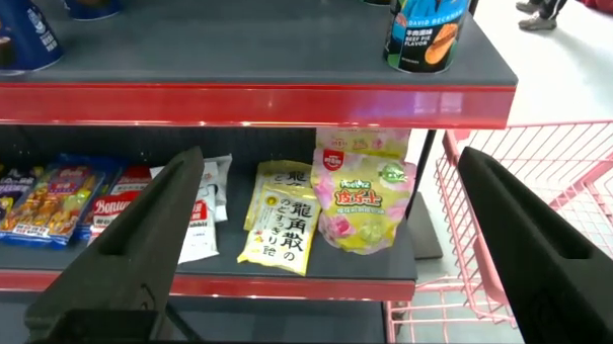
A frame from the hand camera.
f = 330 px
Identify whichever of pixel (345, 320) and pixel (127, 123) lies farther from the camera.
pixel (345, 320)
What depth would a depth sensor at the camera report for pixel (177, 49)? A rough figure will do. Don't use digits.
thirty-five centimetres
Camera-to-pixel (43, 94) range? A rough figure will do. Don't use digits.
thirty-two centimetres
